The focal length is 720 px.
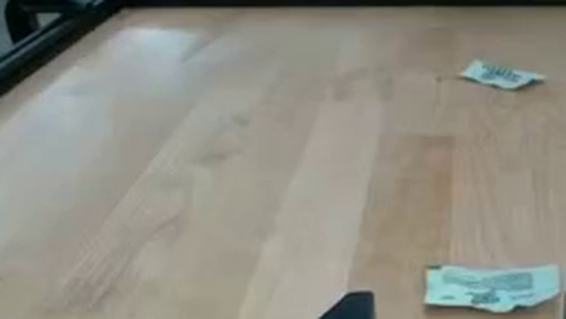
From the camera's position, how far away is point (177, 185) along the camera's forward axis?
1.422 ft

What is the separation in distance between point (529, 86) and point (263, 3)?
0.326 m

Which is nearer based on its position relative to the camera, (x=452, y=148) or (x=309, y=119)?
(x=452, y=148)

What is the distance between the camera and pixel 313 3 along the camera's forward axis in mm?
730

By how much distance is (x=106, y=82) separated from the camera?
591mm

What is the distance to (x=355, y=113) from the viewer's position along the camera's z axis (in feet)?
1.632

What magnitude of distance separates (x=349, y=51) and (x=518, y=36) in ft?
0.489

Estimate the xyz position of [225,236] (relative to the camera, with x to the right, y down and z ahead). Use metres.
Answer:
(-0.028, 0.040, 0.379)

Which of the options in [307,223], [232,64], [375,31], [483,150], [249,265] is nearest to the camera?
[249,265]

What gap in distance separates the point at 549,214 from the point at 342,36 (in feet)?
1.068

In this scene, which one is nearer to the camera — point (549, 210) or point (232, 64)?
point (549, 210)

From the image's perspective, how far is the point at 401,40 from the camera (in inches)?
24.29

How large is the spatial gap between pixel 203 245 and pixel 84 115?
8.06 inches

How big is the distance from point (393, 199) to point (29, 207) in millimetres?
205

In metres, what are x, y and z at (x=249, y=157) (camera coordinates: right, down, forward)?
(-0.019, -0.001, 0.456)

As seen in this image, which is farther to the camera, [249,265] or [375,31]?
[375,31]

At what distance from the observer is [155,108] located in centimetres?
53.7

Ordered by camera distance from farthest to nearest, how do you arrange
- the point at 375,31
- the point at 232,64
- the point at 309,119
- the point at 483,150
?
the point at 375,31 > the point at 232,64 > the point at 309,119 > the point at 483,150

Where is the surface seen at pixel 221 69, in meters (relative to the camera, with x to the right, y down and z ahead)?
(-0.047, -0.072, 0.595)

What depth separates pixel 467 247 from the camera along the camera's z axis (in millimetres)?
345

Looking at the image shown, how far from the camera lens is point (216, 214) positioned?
39.8cm

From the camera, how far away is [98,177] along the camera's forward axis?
452mm
